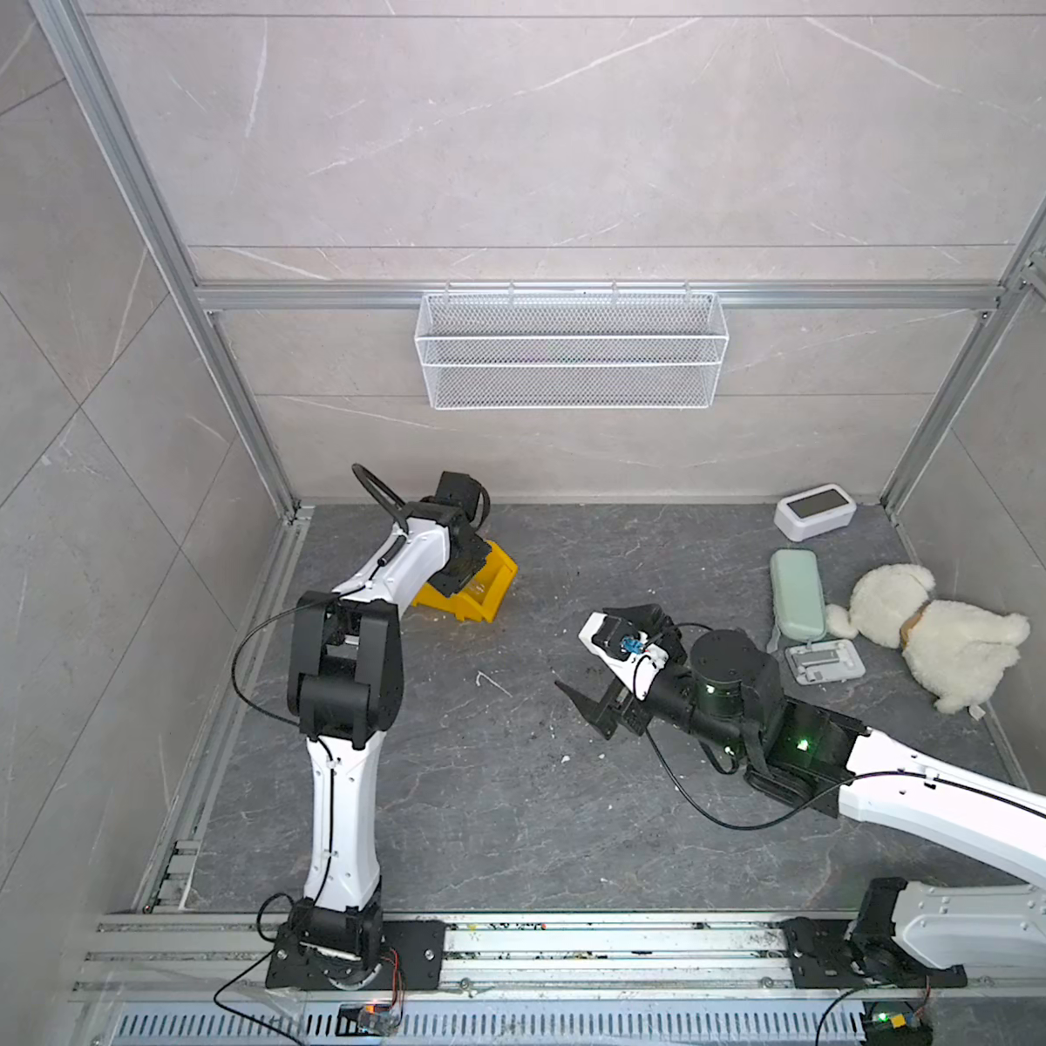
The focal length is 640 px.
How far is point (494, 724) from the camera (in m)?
0.944
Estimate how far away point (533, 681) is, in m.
0.993
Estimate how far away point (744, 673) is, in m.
0.516
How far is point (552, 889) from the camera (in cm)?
80.0
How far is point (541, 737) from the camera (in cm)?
92.9
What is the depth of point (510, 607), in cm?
107.5
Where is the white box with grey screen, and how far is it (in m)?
(811, 512), 1.162 m
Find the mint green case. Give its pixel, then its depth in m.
(798, 590), 1.062 m
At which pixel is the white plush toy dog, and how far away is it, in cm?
(959, 652), 91.9 cm
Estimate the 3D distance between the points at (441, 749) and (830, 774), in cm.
57.5
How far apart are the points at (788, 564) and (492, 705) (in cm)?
55.6
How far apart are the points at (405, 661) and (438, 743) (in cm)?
15.4
